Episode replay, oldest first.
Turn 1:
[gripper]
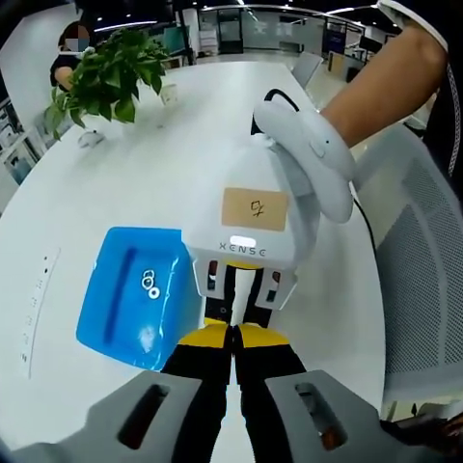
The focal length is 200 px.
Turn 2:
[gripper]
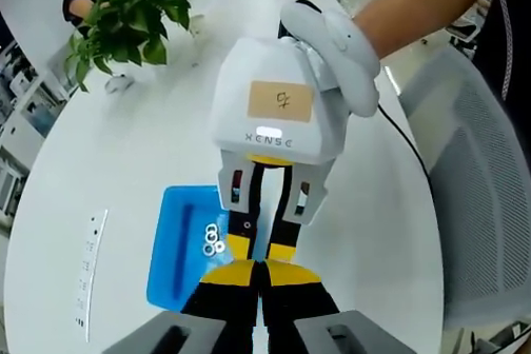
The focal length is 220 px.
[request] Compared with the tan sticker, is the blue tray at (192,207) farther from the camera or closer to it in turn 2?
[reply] Farther
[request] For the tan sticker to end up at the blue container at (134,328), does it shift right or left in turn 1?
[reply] Left
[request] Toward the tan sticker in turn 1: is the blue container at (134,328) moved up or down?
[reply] Up
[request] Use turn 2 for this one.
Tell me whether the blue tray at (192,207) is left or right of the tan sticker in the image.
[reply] Left
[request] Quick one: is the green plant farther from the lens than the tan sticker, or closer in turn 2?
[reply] Farther
